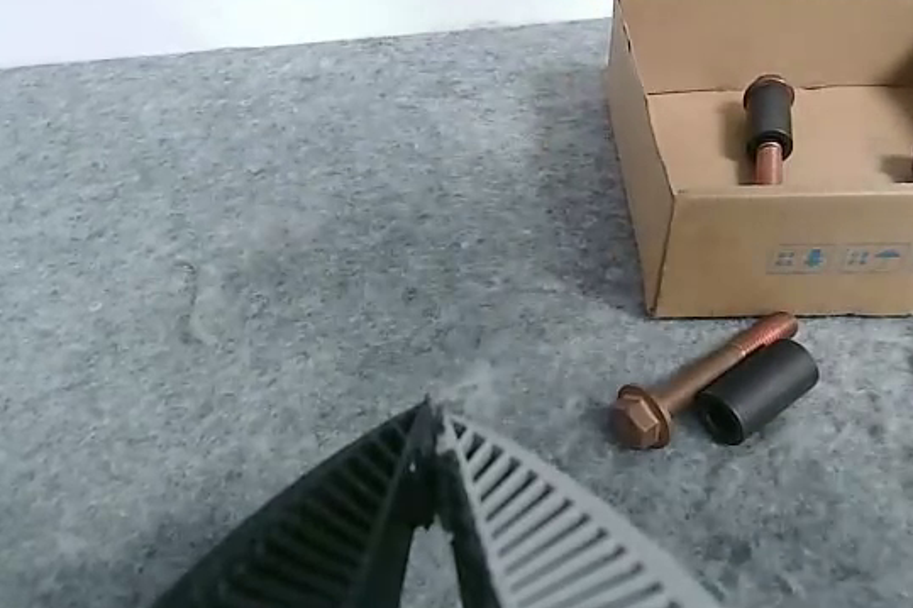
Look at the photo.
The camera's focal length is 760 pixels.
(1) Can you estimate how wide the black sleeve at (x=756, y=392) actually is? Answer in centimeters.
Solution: From the image, the width of the black sleeve at (x=756, y=392) is estimated at 1.7 centimeters.
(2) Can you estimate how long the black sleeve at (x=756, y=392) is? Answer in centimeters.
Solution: The maximum extent of the black sleeve at (x=756, y=392) is roughly 3.7 centimeters.
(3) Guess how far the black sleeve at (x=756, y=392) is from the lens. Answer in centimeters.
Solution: Relative to the camera, the black sleeve at (x=756, y=392) sits at a depth of 21.7 centimeters.
